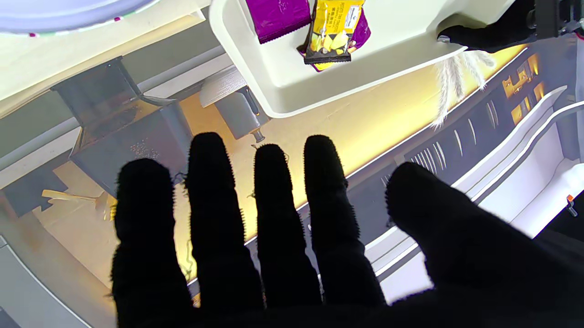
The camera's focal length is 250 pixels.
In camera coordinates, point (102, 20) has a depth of 17.8 cm.
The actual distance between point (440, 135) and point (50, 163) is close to 88.5 cm.
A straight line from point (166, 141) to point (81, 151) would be 13.9 cm long.
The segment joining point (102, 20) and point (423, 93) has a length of 69.8 cm.
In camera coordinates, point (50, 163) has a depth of 42.9 cm.
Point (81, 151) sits 43.9 cm from the camera.
